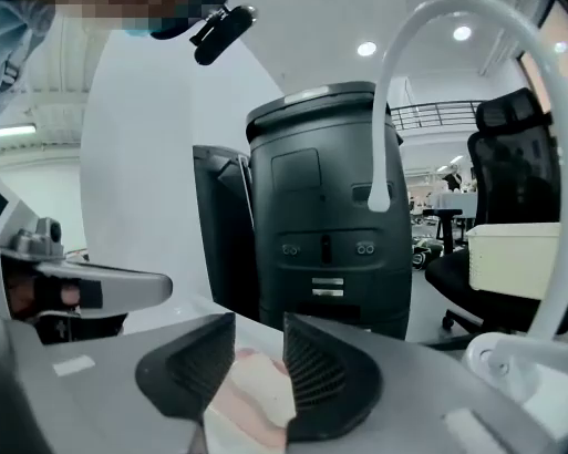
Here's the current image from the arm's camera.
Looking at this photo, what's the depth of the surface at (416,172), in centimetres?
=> 431.3 centimetres.
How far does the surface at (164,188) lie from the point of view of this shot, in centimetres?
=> 28.7 centimetres.
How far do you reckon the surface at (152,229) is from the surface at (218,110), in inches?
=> 62.5 inches.
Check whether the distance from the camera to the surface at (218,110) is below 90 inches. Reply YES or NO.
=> YES.
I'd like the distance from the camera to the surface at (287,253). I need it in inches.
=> 21.4 inches.
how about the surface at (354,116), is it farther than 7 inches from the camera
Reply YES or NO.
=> YES.
